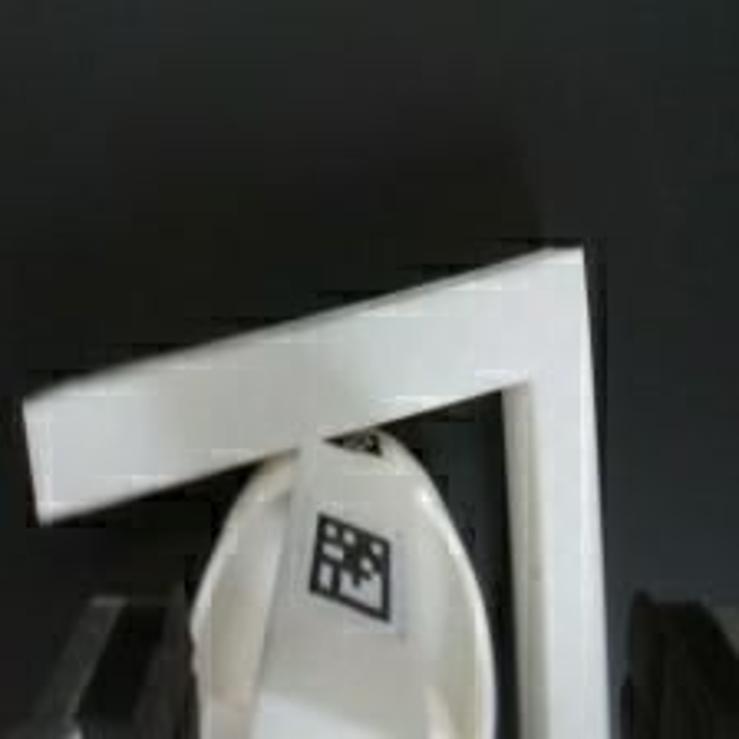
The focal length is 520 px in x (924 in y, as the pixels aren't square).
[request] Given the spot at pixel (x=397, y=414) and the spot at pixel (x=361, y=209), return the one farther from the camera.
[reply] For the spot at pixel (x=397, y=414) versus the spot at pixel (x=361, y=209), the deeper object is the spot at pixel (x=361, y=209).
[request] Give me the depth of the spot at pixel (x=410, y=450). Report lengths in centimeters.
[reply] The distance from the camera to the spot at pixel (x=410, y=450) is 19 cm.
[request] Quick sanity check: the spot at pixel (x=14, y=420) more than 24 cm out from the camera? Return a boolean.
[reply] false
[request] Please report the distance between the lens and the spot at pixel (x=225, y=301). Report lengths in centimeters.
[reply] Looking through the camera, the spot at pixel (x=225, y=301) is about 18 cm away.
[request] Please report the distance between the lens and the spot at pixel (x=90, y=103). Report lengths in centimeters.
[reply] The estimated depth of the spot at pixel (x=90, y=103) from the camera is 18 cm.
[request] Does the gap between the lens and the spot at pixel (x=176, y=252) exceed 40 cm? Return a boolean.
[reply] false
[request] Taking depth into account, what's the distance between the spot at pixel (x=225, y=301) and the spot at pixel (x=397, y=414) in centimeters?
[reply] A string stretched from the spot at pixel (x=225, y=301) to the spot at pixel (x=397, y=414) would measure 7 cm.
